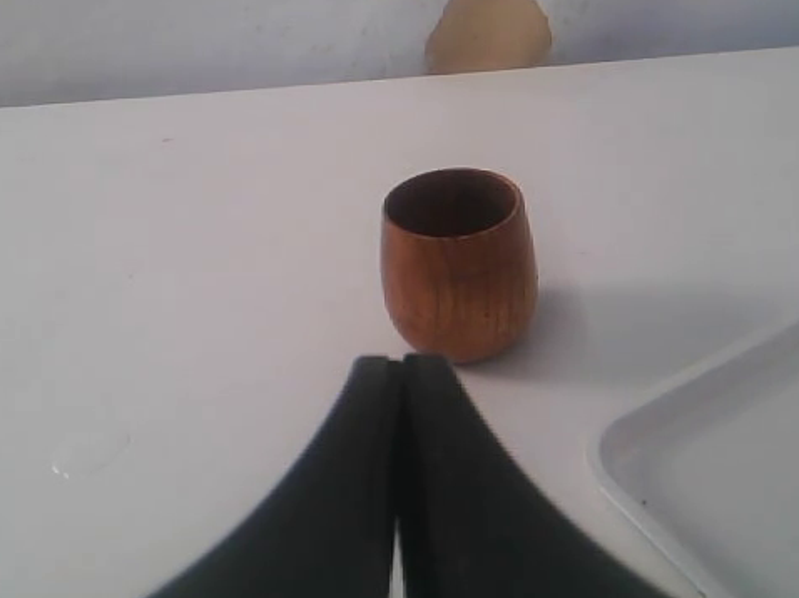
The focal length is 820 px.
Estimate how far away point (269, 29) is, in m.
0.732
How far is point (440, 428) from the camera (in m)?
0.093
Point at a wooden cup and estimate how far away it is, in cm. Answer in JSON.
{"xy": [458, 248], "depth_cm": 35.7}
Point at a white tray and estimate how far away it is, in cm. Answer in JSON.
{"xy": [769, 468], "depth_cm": 32.3}
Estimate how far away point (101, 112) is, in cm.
74.6
